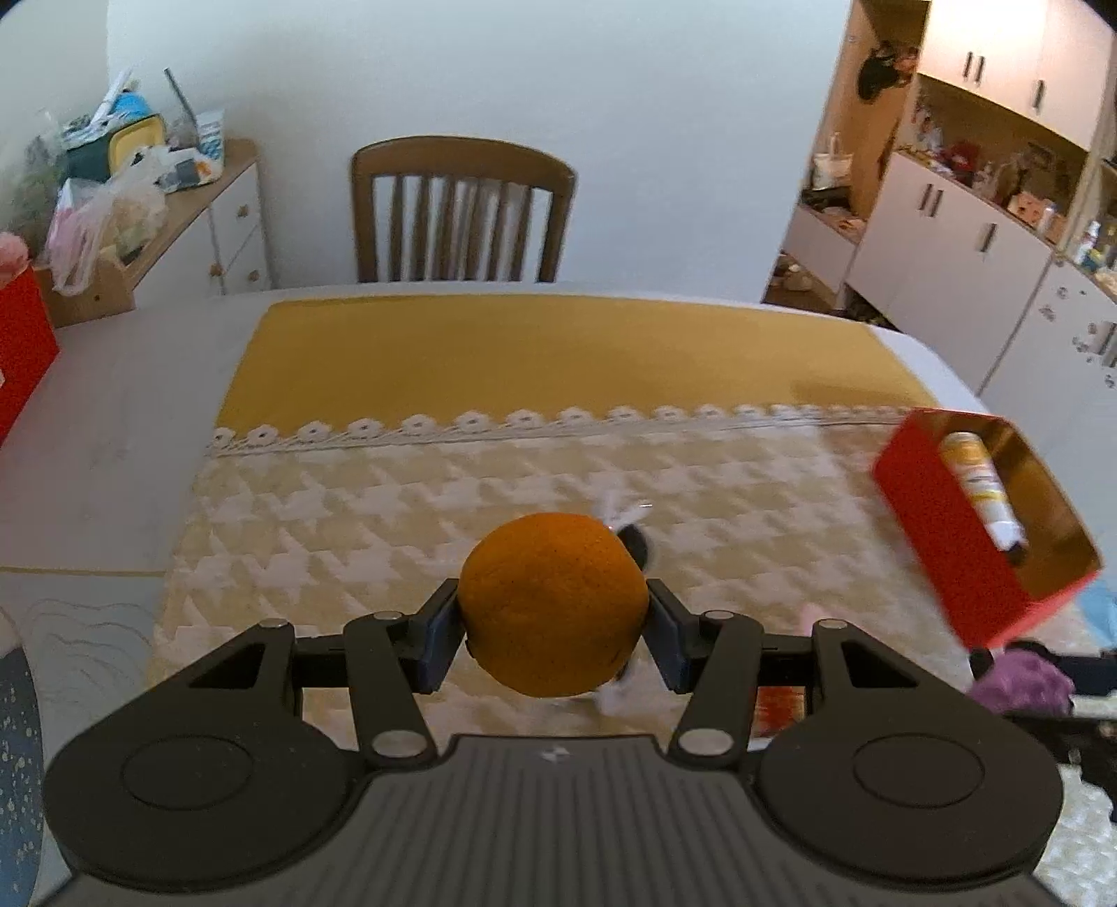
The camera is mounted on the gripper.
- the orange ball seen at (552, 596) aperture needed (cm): 4.7
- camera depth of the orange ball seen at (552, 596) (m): 0.122
